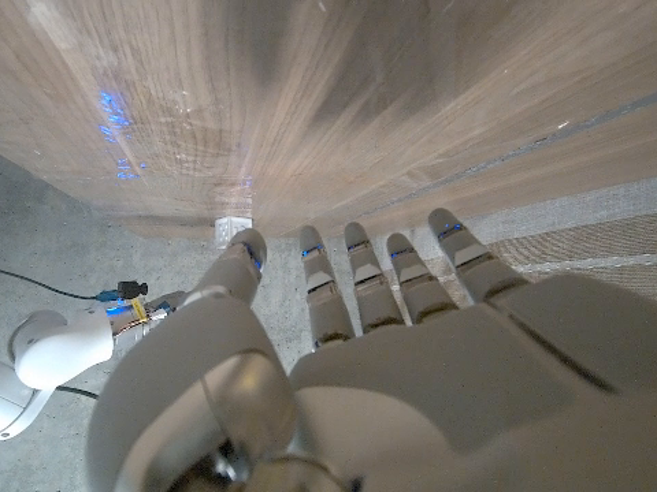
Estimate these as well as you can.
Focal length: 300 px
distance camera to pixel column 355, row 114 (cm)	22
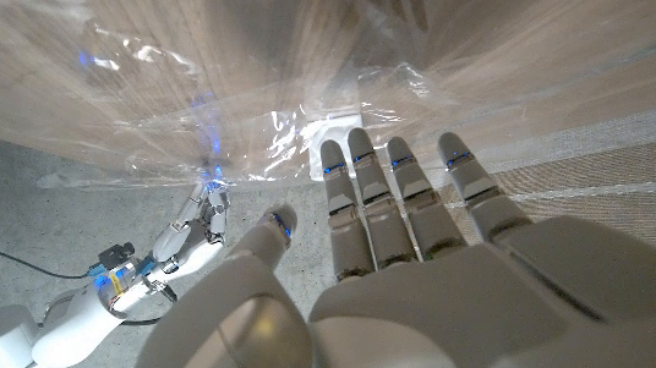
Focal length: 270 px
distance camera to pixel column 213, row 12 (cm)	11
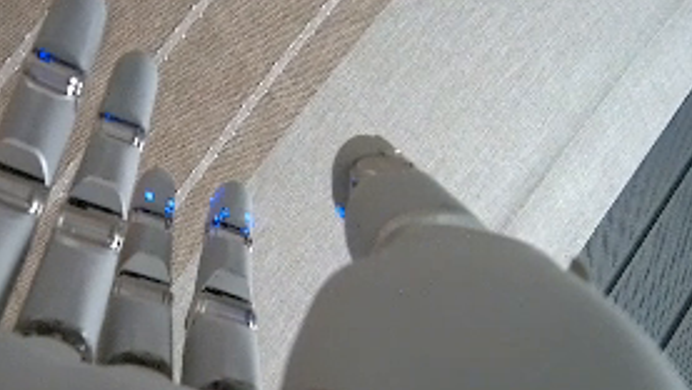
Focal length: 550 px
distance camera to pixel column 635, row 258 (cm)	180
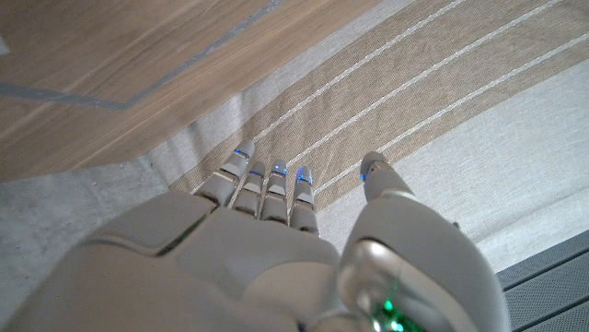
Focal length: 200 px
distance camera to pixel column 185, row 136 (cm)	58
